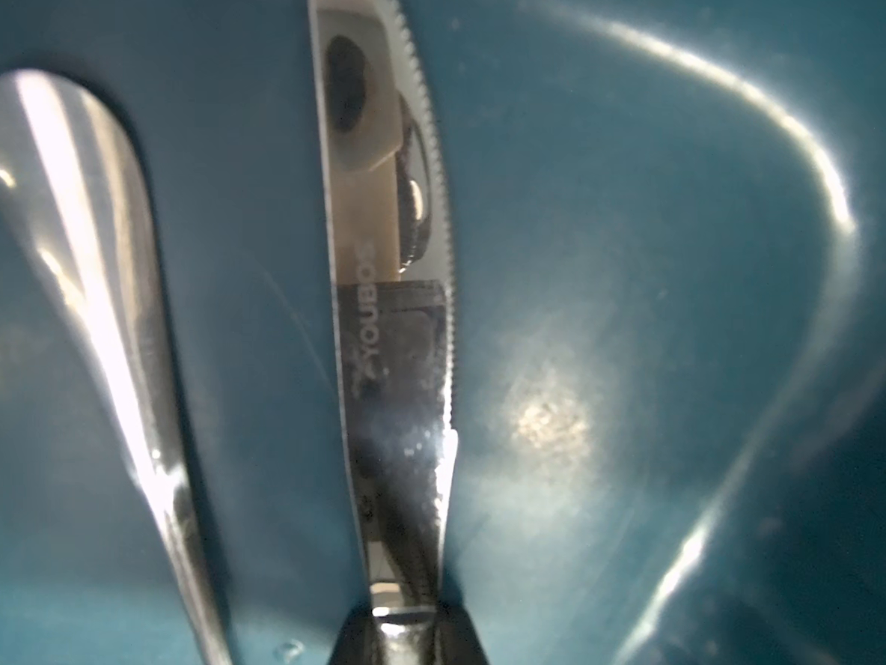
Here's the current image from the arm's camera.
Question: Wiping the photo from its left edge toward its right edge, which gets reached sooner, the spoon at pixel (102, 317) or the knife at pixel (390, 347)?
a. the spoon
b. the knife
Answer: a.

Question: Would choosing the spoon at pixel (102, 317) be an error if the request was for whichever of the spoon at pixel (102, 317) and the knife at pixel (390, 347) is further left in the image?
a. yes
b. no
Answer: b.

